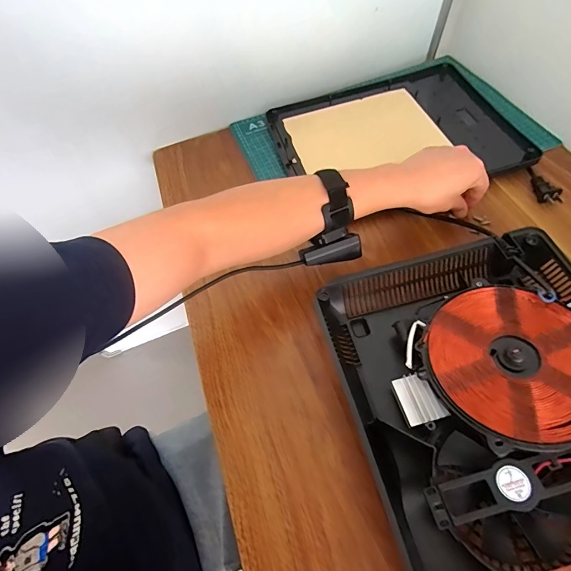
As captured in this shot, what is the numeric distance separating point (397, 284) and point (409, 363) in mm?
108

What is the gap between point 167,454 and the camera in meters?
0.479

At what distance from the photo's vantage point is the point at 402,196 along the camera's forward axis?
407 mm

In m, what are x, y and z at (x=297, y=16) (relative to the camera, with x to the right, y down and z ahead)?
(0.018, -0.387, 0.528)

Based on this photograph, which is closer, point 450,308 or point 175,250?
point 175,250

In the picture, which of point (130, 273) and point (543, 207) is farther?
point (543, 207)

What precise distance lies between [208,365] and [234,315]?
68 millimetres

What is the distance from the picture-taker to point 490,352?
34.9 centimetres

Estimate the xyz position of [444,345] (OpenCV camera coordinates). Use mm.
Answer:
(154, 59, 357)

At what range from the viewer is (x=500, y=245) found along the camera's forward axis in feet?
1.347

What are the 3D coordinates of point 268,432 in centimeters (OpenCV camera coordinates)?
(-1.8, 15.0, 37.5)

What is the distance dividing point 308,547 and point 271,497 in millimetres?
51

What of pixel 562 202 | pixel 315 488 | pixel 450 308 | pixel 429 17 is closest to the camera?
pixel 315 488

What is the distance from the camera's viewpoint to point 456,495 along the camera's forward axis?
0.300 metres

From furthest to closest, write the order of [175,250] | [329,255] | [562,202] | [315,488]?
[562,202], [329,255], [315,488], [175,250]

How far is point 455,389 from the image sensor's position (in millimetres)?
333

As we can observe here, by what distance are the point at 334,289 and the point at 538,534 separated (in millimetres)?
276

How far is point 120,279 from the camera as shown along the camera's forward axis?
0.911 feet

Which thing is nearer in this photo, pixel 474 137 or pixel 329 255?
pixel 329 255

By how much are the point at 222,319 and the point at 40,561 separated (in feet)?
0.895

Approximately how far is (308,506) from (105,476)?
0.671ft

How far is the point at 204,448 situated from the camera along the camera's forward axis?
49.6cm

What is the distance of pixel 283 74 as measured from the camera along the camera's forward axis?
616 mm
